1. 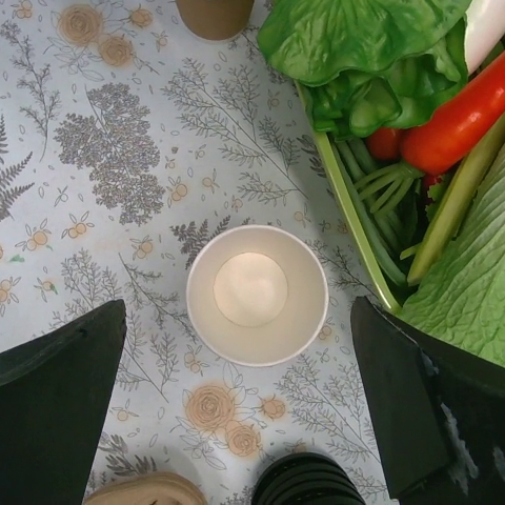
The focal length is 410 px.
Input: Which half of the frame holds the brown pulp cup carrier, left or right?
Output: Left.
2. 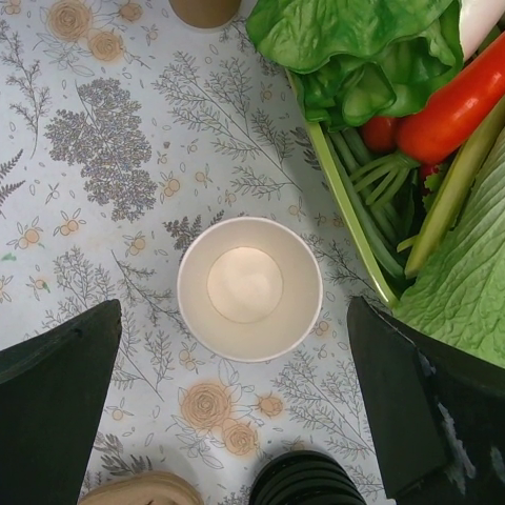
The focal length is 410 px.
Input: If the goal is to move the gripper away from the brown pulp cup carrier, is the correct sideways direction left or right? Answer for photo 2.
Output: Right.
